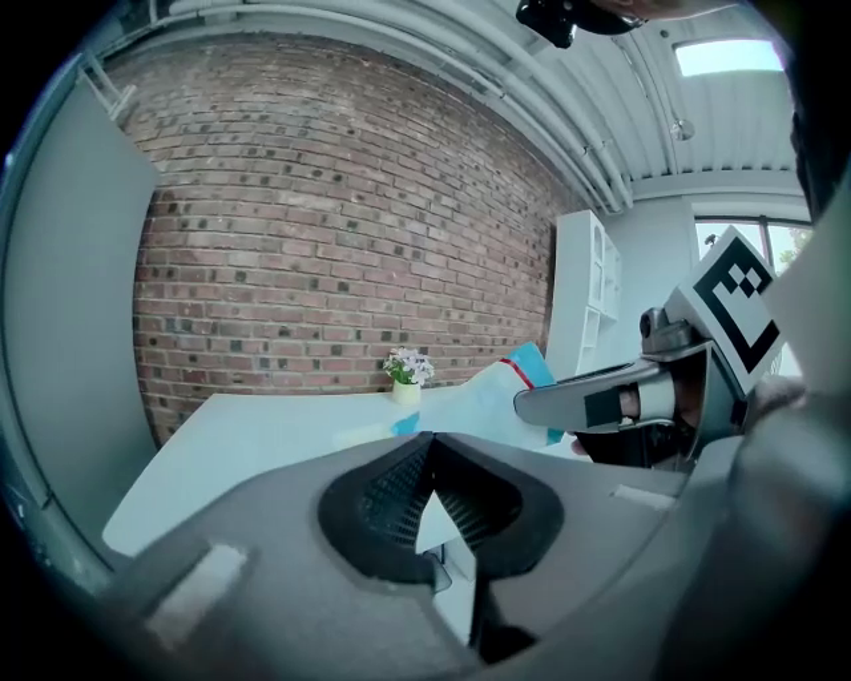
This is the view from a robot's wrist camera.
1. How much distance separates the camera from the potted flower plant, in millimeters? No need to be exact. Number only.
685
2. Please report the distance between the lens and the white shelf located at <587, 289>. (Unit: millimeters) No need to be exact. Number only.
1030
